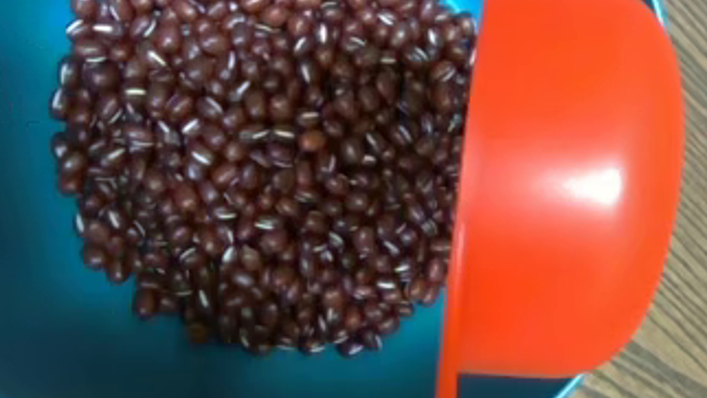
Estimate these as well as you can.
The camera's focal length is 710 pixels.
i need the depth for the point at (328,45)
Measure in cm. About 19.5 centimeters
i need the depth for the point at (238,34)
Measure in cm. About 19.1 centimeters
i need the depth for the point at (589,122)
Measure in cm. About 9.7 centimeters
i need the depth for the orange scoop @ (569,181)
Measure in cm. About 9.6 centimeters
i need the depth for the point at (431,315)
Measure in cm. About 21.1 centimeters
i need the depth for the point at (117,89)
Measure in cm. About 19.4 centimeters
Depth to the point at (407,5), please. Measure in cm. About 20.4 centimeters
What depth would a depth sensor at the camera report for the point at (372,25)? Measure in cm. About 20.0 centimeters
